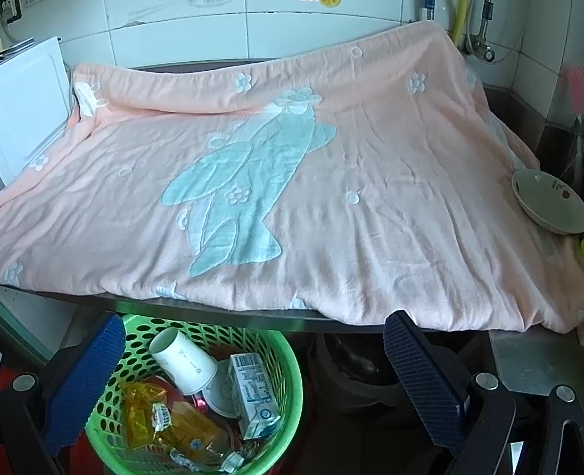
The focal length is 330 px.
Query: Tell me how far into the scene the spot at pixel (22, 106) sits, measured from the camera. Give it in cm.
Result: 44 centimeters
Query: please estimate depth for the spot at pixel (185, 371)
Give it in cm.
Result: 41 centimeters
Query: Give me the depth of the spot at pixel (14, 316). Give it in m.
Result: 0.48 meters
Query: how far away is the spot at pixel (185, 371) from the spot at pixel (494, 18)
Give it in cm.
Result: 89 centimeters
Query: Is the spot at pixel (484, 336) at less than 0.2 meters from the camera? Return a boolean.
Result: false
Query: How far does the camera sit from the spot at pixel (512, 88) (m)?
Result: 0.62 meters
